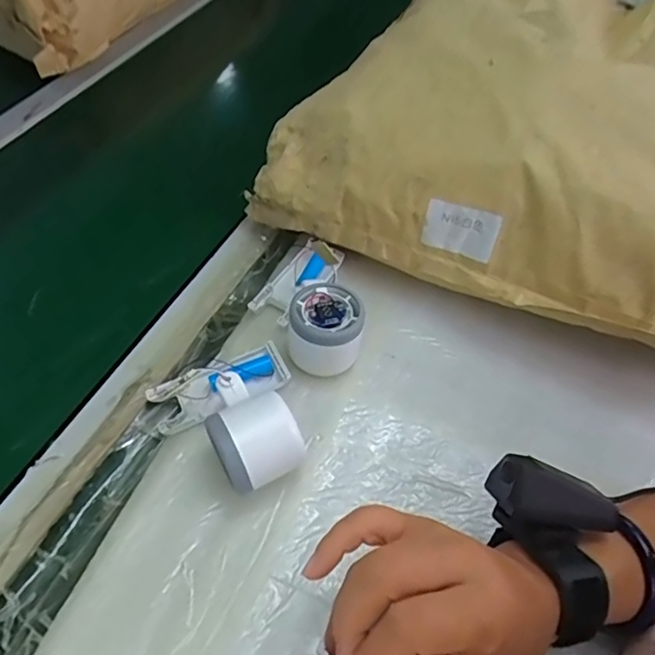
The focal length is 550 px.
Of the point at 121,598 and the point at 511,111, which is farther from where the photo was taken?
the point at 511,111

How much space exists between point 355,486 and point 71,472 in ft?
0.68

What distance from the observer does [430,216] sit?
17.74 inches

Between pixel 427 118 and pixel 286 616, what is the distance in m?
0.37

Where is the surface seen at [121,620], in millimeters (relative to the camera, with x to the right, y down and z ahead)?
(-128, 182, 344)

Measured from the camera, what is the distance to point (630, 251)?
403 mm

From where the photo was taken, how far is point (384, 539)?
0.28 meters

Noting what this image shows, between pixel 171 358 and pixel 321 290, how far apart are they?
13.8 cm

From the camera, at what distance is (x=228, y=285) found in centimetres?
50.6

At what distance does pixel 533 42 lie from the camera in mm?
464

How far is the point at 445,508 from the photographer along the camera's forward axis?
1.296 ft

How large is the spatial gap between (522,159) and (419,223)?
9.1 cm

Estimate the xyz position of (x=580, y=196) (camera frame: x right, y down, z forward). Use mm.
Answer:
(184, -96, 402)

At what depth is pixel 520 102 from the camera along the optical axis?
1.416 ft

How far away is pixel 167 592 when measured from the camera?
0.35 m

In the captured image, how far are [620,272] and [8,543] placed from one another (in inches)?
18.38

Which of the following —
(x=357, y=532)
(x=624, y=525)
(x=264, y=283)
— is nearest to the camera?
(x=357, y=532)

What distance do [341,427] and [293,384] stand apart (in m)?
0.05

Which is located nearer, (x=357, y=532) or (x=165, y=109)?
(x=357, y=532)

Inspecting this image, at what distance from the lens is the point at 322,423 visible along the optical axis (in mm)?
422

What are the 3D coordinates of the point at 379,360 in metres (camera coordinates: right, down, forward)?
(0.044, 0.028, 0.462)

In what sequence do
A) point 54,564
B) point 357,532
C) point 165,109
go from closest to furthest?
point 357,532 < point 54,564 < point 165,109

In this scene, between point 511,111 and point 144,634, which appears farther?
point 511,111
